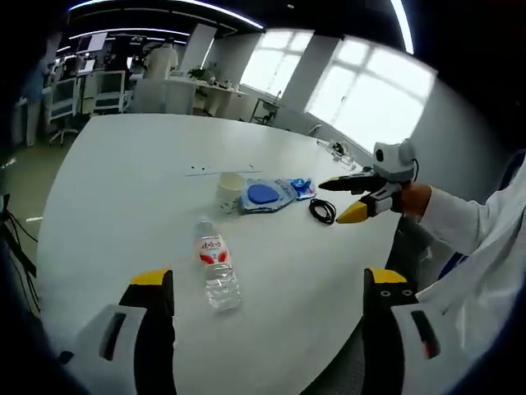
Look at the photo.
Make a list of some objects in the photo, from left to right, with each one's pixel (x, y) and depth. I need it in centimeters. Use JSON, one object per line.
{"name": "office chair", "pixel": [149, 96], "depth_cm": 74.9}
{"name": "office chair", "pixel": [179, 96], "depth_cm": 90.3}
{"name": "green potted plant", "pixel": [197, 72], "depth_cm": 256.0}
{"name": "clear plastic bottle", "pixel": [222, 290], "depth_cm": 22.8}
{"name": "white paper cup", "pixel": [229, 188], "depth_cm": 37.6}
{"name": "blue wet wipes pack", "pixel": [259, 195], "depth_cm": 50.6}
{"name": "black coiled cable", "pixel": [315, 204], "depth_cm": 60.7}

